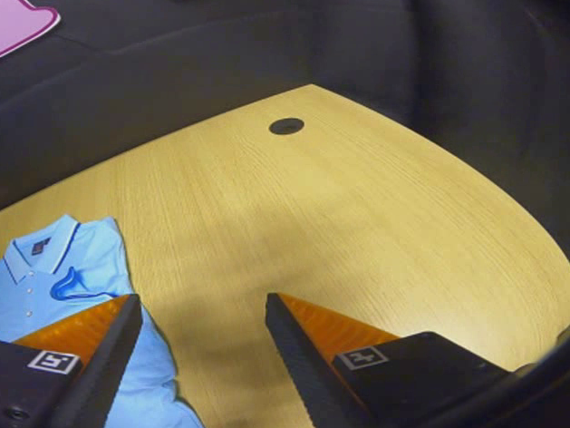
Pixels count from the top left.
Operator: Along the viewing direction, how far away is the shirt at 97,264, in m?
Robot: 0.279
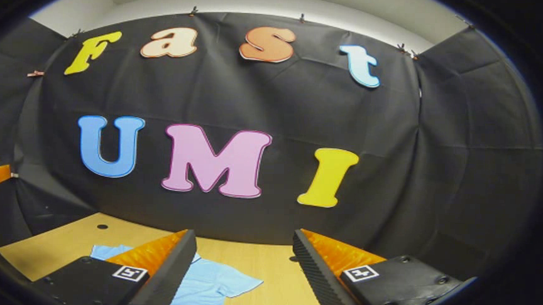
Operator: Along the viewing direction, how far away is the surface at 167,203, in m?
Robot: 0.629
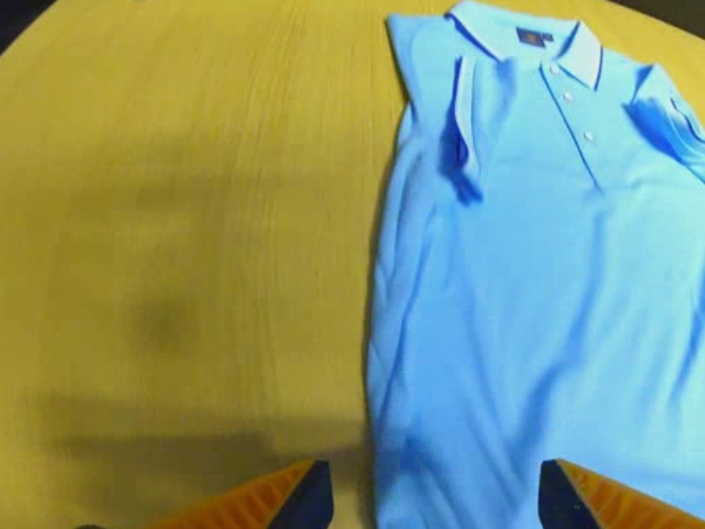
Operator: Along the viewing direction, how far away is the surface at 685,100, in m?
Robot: 0.366
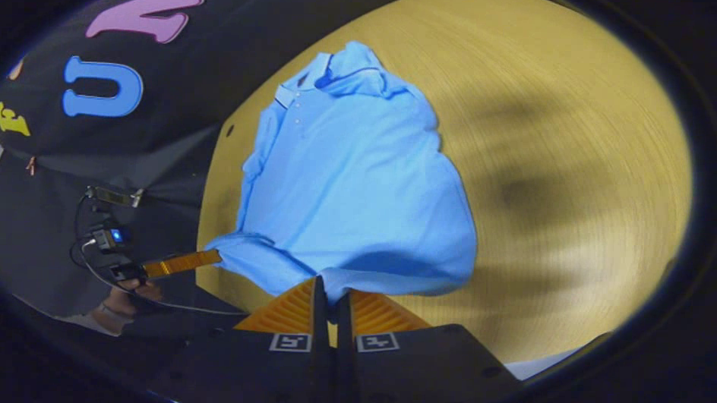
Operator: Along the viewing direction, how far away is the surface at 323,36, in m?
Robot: 0.441
